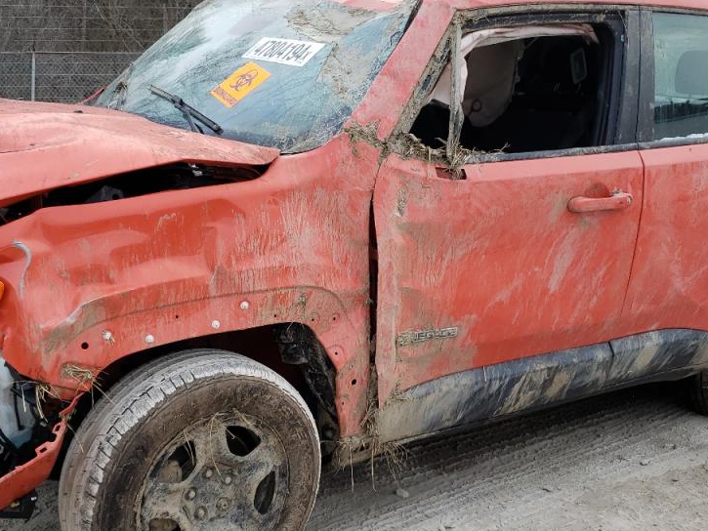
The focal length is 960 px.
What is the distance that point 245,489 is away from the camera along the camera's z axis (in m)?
2.97

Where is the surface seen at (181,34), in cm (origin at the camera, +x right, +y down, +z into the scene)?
(-77, -103, 432)

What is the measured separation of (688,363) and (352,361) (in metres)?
1.89

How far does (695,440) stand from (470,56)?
6.75 ft

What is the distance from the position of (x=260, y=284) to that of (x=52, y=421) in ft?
2.36

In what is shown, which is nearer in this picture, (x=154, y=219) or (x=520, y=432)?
(x=154, y=219)

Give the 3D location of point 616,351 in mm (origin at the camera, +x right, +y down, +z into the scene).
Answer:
(1062, 353, 3944)

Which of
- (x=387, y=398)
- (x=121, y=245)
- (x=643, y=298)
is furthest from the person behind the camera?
(x=643, y=298)

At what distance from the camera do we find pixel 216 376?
2791 mm

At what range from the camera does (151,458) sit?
272 cm

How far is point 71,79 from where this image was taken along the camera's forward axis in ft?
51.0

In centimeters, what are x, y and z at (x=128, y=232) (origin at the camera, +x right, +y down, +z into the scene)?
(-62, -9, 263)

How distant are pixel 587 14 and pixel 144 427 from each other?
2.30 m

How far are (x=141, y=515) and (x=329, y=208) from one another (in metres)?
1.09

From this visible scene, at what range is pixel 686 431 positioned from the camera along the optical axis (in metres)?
4.63

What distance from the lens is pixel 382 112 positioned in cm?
316

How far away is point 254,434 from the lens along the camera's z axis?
298 centimetres

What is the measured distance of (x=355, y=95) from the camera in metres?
3.19

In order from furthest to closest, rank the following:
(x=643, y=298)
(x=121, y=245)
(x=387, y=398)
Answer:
1. (x=643, y=298)
2. (x=387, y=398)
3. (x=121, y=245)

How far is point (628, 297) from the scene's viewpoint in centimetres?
387

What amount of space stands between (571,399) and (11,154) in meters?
2.39

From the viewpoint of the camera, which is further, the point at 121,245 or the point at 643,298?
the point at 643,298

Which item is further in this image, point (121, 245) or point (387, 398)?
point (387, 398)
